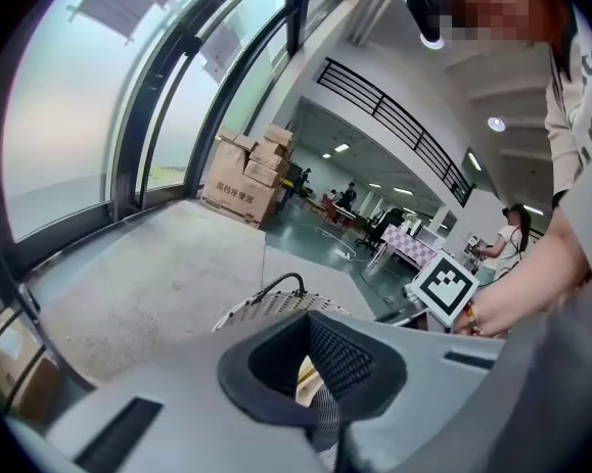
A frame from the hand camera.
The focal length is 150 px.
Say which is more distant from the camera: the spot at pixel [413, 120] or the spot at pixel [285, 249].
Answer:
the spot at pixel [413, 120]
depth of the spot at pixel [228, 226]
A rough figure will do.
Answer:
Its depth is about 1.3 m.
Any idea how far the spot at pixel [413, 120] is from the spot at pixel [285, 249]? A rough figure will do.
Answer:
It comes to 4.9 m.
